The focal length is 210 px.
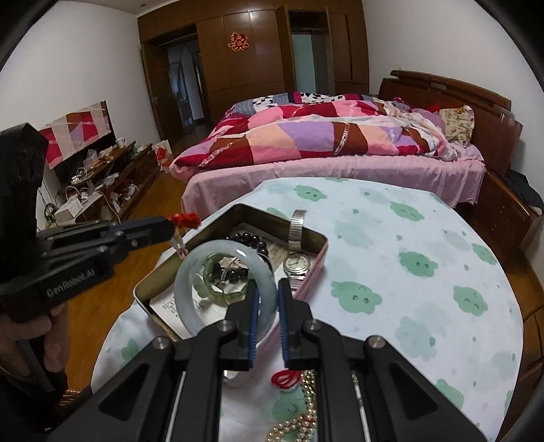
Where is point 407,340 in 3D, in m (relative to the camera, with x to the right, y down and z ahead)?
(0.157, 0.120, 0.166)

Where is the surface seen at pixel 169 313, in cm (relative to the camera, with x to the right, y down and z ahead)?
(-11.3, 9.6, 21.4)

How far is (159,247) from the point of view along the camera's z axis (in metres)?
1.247

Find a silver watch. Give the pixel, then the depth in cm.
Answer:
(296, 260), 26.6 cm

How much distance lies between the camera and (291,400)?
14.6 centimetres

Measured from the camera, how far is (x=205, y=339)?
0.069 m

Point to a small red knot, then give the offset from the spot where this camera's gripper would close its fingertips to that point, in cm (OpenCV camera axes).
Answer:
(287, 377), offset (2.0, 10.2, 3.4)

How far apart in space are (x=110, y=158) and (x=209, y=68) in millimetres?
2159

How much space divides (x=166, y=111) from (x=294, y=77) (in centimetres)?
216.1

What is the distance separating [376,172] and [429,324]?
0.833 metres

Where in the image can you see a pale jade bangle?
(190,272)

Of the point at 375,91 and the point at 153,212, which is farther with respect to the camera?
the point at 375,91

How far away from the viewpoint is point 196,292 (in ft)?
0.788

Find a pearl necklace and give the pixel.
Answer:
(299, 422)

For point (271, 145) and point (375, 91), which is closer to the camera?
point (271, 145)

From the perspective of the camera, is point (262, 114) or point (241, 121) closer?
point (262, 114)

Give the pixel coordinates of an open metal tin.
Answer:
[316, 251]

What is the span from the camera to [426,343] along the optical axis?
0.155m

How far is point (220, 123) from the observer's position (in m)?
1.377

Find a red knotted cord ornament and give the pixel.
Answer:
[183, 220]

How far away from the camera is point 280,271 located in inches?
10.39

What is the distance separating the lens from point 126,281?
1.045 metres

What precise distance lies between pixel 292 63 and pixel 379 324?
3160 mm
